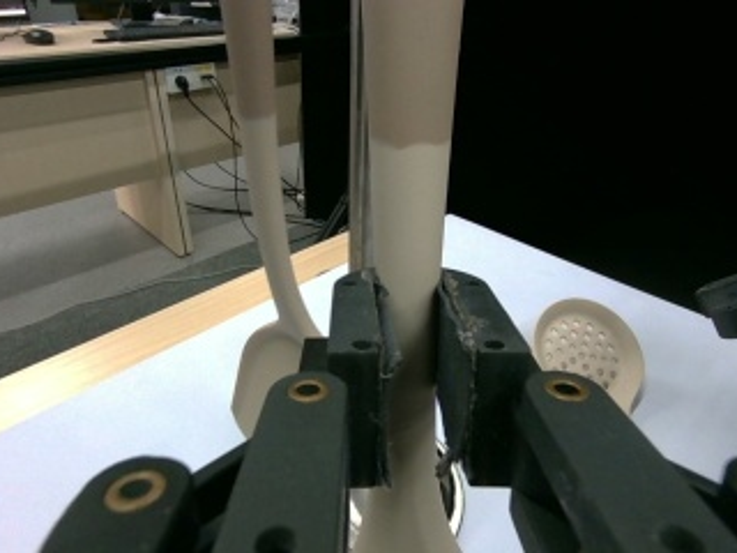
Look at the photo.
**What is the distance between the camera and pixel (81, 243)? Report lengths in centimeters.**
195.4 centimeters

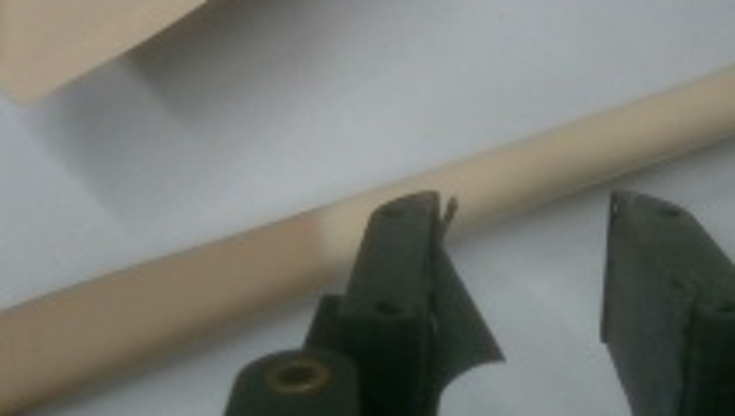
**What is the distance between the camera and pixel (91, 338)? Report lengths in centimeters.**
17.6 centimeters

